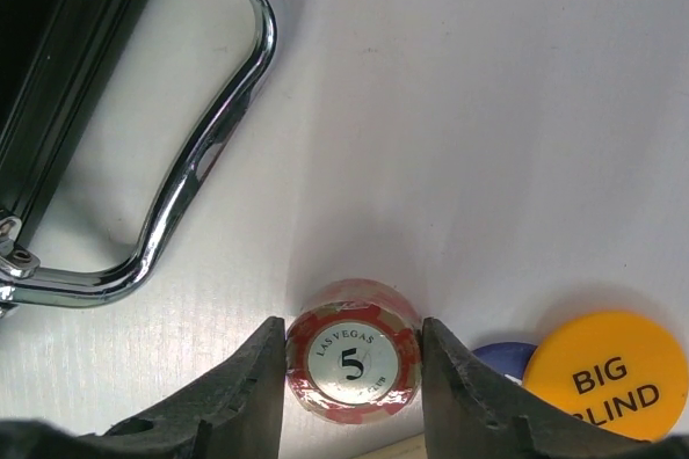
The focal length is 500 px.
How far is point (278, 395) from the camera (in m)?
0.088
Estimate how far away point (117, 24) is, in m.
0.122
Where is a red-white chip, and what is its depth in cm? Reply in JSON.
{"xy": [352, 348], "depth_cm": 13.1}
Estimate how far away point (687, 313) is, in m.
0.143
